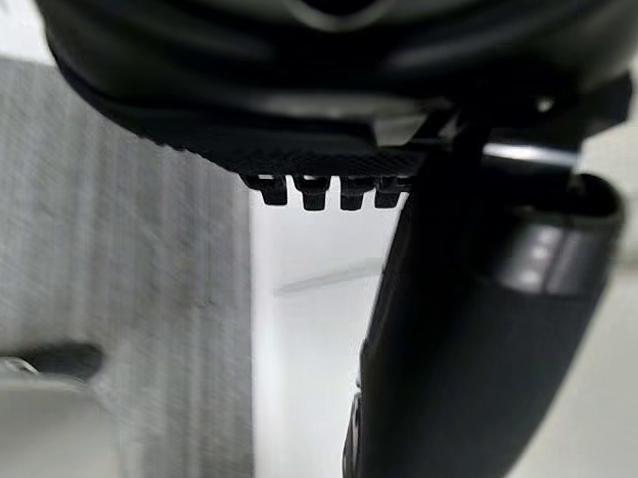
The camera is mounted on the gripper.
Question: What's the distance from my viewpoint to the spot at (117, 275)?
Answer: approximately 51 cm

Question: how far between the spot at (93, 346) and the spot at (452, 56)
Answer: approximately 60 cm

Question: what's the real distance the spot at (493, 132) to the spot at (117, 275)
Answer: approximately 59 cm

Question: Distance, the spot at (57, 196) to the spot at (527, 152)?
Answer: approximately 63 cm

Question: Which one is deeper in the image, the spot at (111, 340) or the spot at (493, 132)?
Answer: the spot at (111, 340)

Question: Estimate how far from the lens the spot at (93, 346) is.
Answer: approximately 48 cm

